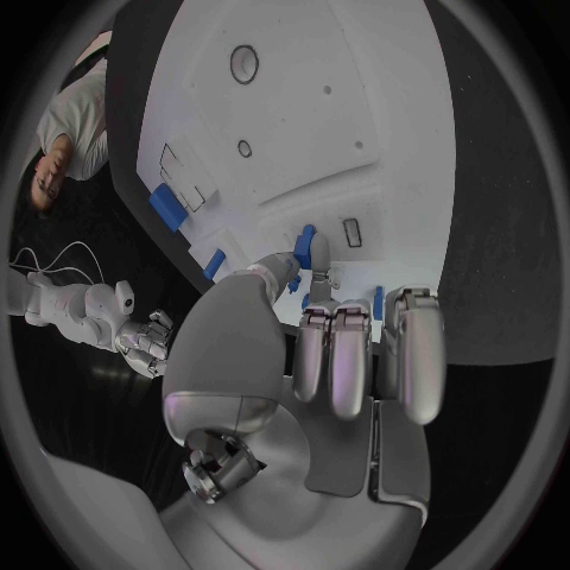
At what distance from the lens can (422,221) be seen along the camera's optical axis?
88 mm

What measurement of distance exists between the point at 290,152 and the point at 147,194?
0.312 meters

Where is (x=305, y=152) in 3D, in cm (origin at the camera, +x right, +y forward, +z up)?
(1.2, 9.0, 6.9)

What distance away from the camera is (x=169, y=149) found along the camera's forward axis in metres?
0.110

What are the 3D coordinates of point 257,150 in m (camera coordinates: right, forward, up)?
(-0.022, 0.101, 0.080)

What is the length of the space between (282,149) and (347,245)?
3.06 inches

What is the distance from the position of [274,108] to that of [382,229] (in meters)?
0.097

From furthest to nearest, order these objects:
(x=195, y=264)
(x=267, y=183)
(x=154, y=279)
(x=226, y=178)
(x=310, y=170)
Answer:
(x=154, y=279) > (x=195, y=264) > (x=226, y=178) > (x=267, y=183) > (x=310, y=170)

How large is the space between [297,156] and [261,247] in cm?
10.9

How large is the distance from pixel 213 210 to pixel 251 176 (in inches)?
3.46

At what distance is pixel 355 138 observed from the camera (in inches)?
2.85

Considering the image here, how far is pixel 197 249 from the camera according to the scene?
0.813 feet

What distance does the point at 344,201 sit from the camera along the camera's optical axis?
103 millimetres

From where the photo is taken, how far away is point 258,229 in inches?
6.82

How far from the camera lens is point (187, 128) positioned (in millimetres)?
110

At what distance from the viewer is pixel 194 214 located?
204 mm

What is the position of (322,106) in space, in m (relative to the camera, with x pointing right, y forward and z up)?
(0.020, 0.067, 0.080)

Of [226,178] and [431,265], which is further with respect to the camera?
[226,178]

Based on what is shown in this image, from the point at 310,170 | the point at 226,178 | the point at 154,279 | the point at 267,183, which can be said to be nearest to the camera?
the point at 310,170

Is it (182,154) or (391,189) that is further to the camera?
(182,154)

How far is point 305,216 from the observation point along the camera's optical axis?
0.127 meters

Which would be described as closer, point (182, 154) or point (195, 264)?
point (182, 154)

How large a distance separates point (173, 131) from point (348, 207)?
0.598 feet
